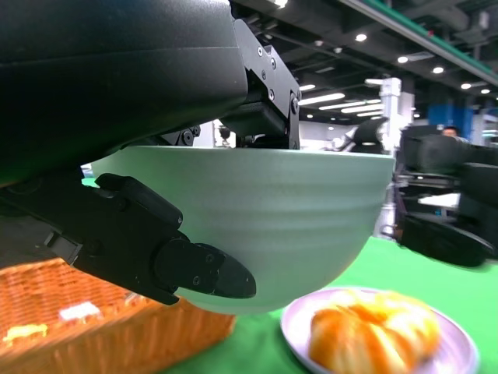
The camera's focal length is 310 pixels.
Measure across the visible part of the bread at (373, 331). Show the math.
Real span ≈ 13.0 cm
Edges: (311, 331), (439, 331)
Span in pixels = 439 - 311 = 128 px
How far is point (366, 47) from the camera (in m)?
5.036
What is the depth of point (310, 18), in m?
4.283
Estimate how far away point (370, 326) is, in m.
0.278
